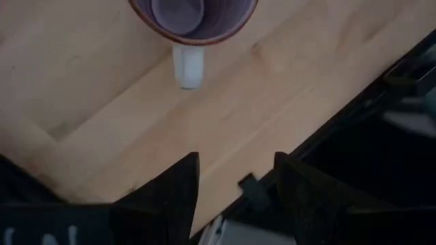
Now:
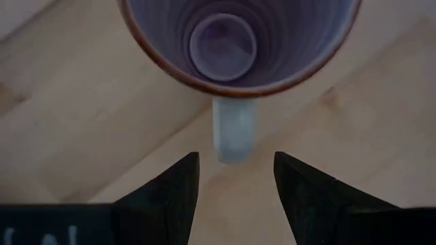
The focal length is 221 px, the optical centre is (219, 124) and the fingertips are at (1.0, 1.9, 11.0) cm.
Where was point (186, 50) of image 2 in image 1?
[149, 7]
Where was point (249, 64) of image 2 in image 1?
[199, 20]
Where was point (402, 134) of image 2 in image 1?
[306, 76]
